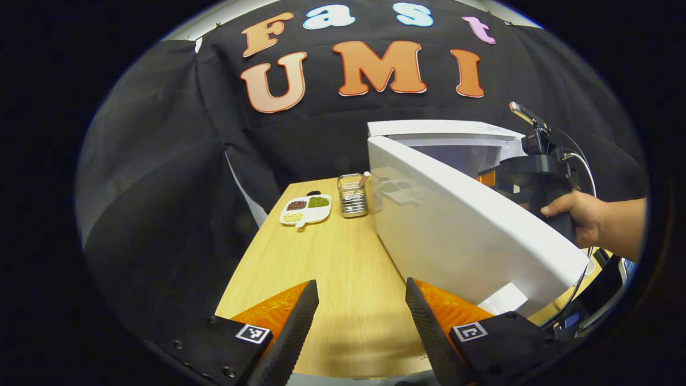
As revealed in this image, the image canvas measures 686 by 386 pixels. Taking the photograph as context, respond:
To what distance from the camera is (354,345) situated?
20.1cm

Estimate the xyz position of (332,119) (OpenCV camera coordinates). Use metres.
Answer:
(-0.050, -0.358, 0.761)

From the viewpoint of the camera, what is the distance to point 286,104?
2.406 feet

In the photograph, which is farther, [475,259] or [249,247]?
[249,247]

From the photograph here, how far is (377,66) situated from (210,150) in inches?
33.03

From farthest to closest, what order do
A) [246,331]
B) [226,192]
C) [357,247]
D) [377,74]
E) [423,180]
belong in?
[226,192] → [377,74] → [357,247] → [423,180] → [246,331]

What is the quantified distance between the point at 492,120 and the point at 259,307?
102.6 cm

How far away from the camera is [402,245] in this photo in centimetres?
26.6

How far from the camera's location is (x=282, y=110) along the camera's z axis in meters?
0.752

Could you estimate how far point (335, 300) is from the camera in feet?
0.969

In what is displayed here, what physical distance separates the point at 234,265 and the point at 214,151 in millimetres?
655

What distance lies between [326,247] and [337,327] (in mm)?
227

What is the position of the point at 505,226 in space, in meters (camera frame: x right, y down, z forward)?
(0.092, 0.020, 0.077)

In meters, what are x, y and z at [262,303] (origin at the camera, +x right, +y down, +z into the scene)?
(-0.055, 0.081, 0.098)

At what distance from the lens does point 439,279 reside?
0.160m

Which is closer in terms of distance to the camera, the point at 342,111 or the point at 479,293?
the point at 479,293

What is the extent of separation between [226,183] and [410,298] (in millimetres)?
983

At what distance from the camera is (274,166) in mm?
954

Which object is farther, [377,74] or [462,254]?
[377,74]

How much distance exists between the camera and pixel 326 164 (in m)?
0.884

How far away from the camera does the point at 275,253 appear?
43.7 centimetres

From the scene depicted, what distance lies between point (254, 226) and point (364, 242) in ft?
2.851

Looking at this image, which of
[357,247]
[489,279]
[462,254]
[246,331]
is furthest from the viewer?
[357,247]
